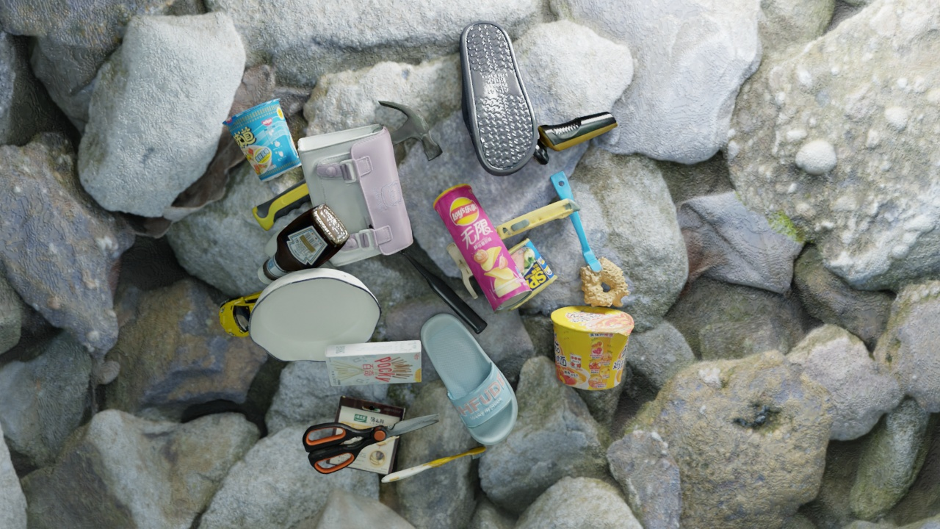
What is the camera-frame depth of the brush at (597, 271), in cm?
115.5
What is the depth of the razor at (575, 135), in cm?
113.5
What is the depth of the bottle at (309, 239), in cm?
105.5
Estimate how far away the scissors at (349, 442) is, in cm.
112.2
